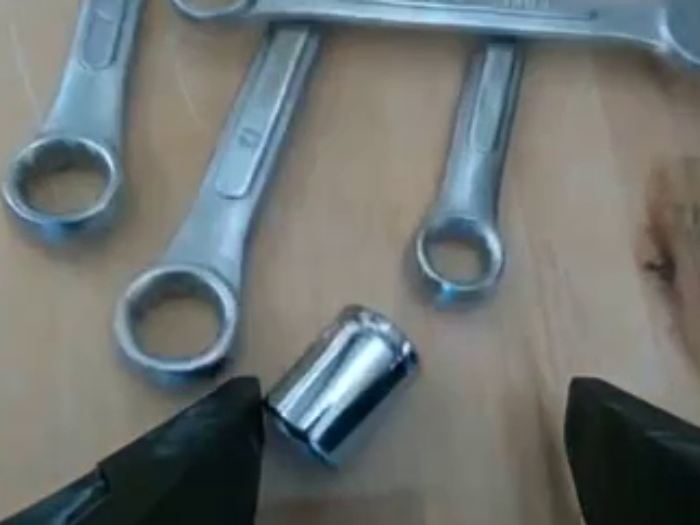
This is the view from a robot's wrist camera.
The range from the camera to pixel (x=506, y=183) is 5.0 inches.
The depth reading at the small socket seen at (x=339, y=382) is 3.9 inches.
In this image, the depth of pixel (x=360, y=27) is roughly 5.3 inches.
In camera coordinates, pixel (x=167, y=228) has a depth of 4.6 inches.
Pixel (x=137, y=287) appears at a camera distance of 4.3 inches.
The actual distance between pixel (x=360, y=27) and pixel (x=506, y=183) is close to 1.6 inches.
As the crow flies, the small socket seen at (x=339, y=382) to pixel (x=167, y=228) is 1.6 inches.
